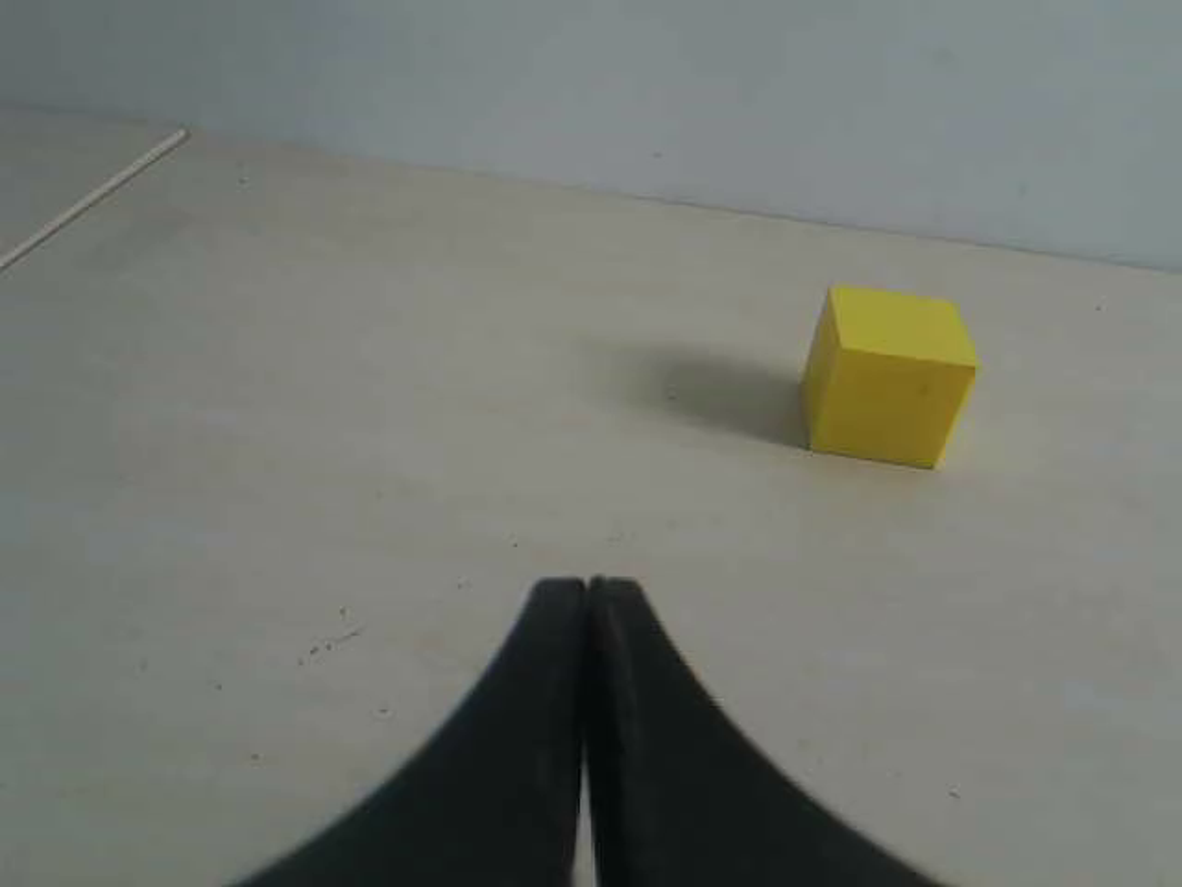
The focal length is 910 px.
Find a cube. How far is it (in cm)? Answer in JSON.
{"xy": [887, 374], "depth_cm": 40.4}
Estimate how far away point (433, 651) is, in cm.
32.3
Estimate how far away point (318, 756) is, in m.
0.288
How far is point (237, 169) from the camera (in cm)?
64.5
